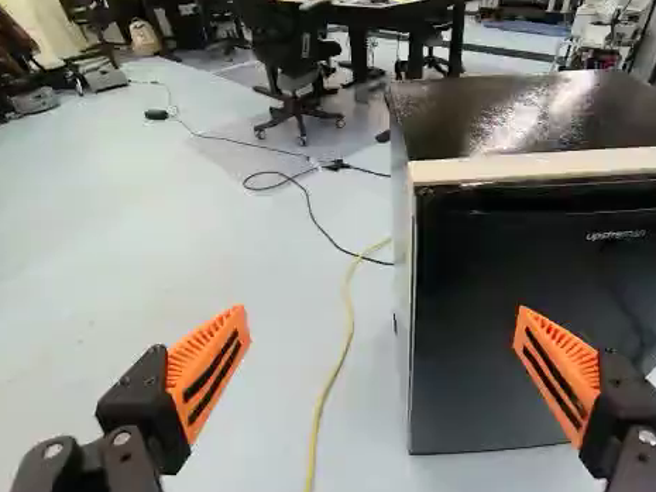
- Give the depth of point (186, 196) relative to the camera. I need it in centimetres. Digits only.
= 200.2
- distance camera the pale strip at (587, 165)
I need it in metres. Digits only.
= 0.345
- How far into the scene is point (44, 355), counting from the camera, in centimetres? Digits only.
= 129.1
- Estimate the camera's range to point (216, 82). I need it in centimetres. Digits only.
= 386.5
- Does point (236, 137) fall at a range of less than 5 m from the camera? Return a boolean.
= True
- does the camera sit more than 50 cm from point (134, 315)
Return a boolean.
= True
